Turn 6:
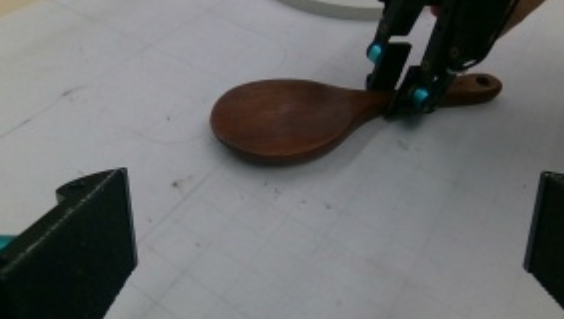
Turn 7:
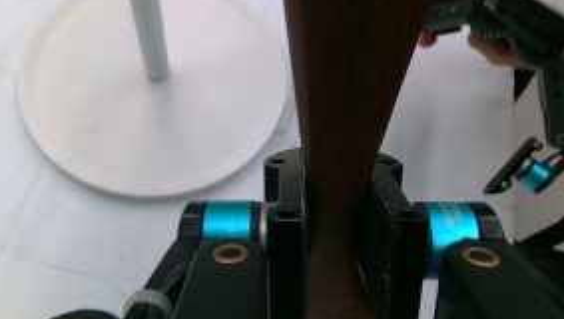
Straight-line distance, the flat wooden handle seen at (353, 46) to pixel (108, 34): 34 cm.
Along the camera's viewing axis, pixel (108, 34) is 35 cm out.
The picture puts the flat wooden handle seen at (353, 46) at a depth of 7 cm.
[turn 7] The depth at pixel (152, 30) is 30 cm.
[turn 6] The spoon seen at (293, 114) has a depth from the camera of 28 cm.
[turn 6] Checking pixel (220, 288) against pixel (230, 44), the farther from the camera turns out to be pixel (230, 44).
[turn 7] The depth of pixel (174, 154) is 32 cm.
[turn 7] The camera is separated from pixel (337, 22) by 6 cm.
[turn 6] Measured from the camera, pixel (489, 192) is 26 cm away.
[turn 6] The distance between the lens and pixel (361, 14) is 39 cm.
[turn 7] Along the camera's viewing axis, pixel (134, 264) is 30 cm out.
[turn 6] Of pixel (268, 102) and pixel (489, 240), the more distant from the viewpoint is pixel (268, 102).
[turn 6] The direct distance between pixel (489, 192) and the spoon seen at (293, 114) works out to 13 cm.
